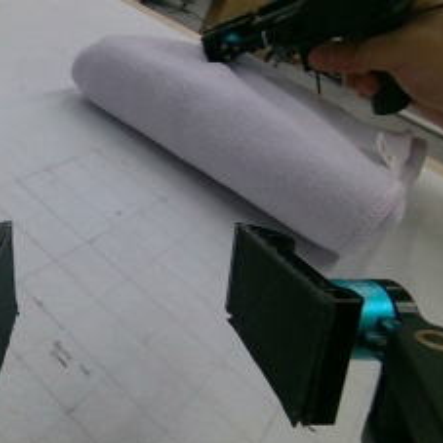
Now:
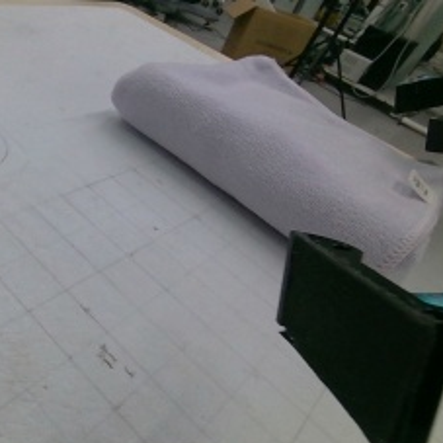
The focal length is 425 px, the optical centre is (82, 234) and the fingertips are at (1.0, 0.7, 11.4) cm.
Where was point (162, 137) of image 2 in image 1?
[127, 114]
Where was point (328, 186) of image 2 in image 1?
[300, 149]
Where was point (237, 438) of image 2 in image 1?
[202, 436]
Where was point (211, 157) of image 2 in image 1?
[178, 127]
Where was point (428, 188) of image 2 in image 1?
[391, 152]
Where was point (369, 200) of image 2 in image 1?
[343, 161]
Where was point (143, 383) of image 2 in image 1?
[100, 382]
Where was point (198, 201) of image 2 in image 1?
[165, 183]
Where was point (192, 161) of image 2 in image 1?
[158, 138]
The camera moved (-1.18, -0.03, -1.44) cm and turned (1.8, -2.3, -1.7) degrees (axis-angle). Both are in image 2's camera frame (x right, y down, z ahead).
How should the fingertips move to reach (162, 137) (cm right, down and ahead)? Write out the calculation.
Match in image 1: (127, 114)
Lens distortion: small
With the camera's turn undone = (127, 114) rotated by (-1.8, 2.3, 1.7) degrees = (147, 129)
Shift in x = 147 − 162 = -15 px
Pixels from centre = 147 − 82 = 65 px
Depth = (focal length × move right − pixels from centre × move ahead) / shift = (425 × (-1.18) − 65 × (-1.44)) / (-15) = (-501.5 − (-93.6)) / (-15) = -407.9 / (-15) = 27.2 cm
Right of the camera = (x − centre x) × depth / focal length = (162 − 82) × 27.2 / 425 = 5.1 cm
Down from the camera = (y − centre y) × depth / focal length = (137 − 234) × 27.2 / 425 = -6.2 cm
Offset = (right, down, depth) − fingertips = (5.1, -6.2, 27.2) − (1.0, 0.7, 11.4) = (4.1, -6.9, 15.8) cm
Between the fingers? no
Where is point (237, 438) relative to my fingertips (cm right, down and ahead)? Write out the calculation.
Match in image 1: (202, 436)
Lens distortion: small
With the camera's turn undone = (202, 436) rotated by (-1.8, 2.3, 1.7) degrees = (216, 459)
Shift in x = 216 − 237 = -21 px
Pixels from centre = 216 − 82 = 134 px
Depth = (focal length × move right − pixels from centre × move ahead) / shift = (425 × (-1.18) − 134 × (-1.44)) / (-21) = (-501.5 − (-192.96)) / (-21) = -308.54 / (-21) = 14.7 cm
Right of the camera = (x − centre x) × depth / focal length = (237 − 82) × 14.7 / 425 = 5.4 cm
Down from the camera = (y − centre y) × depth / focal length = (438 − 234) × 14.7 / 425 = 7.1 cm
Offset = (right, down, depth) − fingertips = (5.4, 7.1, 14.7) − (1.0, 0.7, 11.4) = (4.4, 6.4, 3.3) cm
Between the fingers? no
